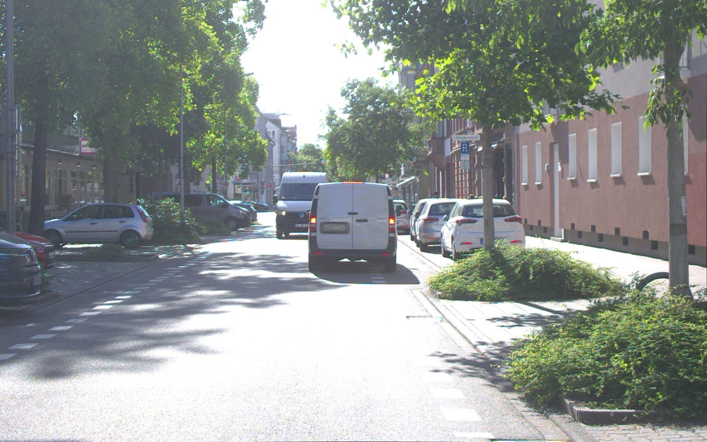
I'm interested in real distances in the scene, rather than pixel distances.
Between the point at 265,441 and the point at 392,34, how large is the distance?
10878 millimetres

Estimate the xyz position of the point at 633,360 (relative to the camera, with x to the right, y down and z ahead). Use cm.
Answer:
(207, 105, 925)

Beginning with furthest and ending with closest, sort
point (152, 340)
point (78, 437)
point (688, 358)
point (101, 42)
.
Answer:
point (101, 42) > point (152, 340) > point (688, 358) > point (78, 437)

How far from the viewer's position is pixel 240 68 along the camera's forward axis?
6872cm

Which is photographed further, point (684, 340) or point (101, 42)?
point (101, 42)

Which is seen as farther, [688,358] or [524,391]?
[524,391]

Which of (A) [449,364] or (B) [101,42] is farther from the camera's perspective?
(B) [101,42]

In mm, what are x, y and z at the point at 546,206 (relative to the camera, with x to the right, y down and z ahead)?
(6786, -350, 43874)

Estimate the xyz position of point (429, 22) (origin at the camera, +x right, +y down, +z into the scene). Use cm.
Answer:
(112, -277, 1813)

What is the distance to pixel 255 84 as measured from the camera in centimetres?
6926

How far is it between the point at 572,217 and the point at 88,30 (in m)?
16.4

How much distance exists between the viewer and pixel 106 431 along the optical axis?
841 cm

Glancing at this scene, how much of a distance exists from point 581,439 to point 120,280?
18.4 meters

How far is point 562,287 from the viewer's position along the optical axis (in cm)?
1924

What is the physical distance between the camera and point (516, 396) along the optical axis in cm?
1025

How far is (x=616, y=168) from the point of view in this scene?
32.7 metres

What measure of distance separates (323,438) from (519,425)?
1.54 meters

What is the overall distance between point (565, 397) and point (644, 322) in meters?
0.92

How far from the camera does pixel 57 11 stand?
1189 inches

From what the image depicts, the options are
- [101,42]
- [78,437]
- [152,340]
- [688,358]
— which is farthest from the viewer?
[101,42]

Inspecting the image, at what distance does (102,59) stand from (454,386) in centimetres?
2556

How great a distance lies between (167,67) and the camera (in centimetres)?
4005

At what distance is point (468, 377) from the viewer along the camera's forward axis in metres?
11.3
